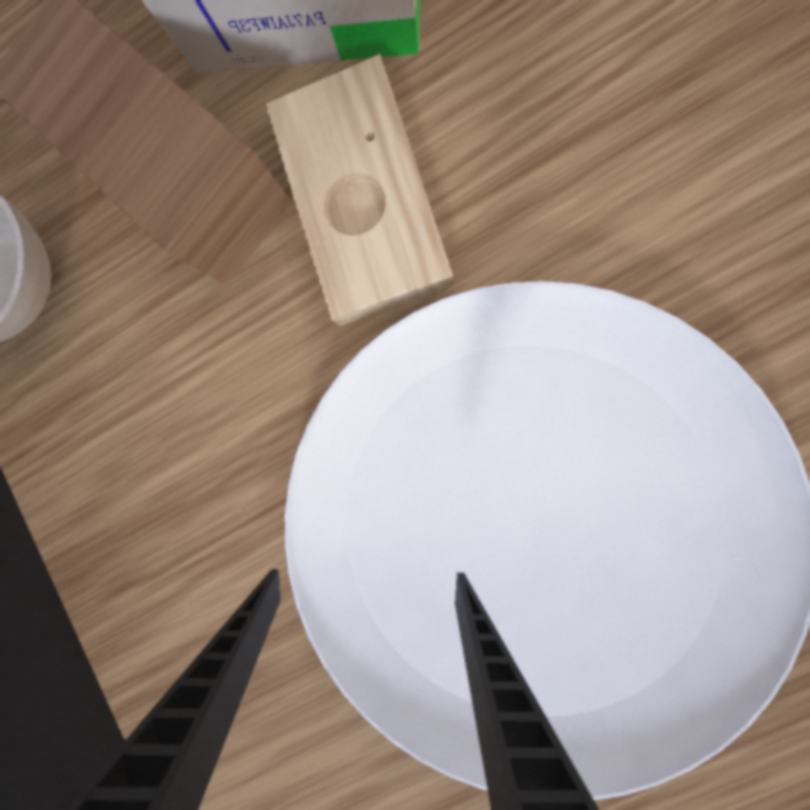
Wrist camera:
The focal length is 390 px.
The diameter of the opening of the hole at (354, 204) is 2.9 centimeters.
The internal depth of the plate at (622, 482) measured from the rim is 1.2 centimeters.
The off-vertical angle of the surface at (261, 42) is 0°.
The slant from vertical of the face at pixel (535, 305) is 66°.
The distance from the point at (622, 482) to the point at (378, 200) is 17.0 centimeters.
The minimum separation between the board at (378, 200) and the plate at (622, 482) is 0.9 centimeters.
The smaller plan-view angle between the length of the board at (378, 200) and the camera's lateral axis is 72°.
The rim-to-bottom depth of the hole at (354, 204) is 0.8 centimeters.
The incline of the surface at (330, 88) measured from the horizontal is 0°.
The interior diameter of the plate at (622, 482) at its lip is 21.2 centimeters.
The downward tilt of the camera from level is 83°.
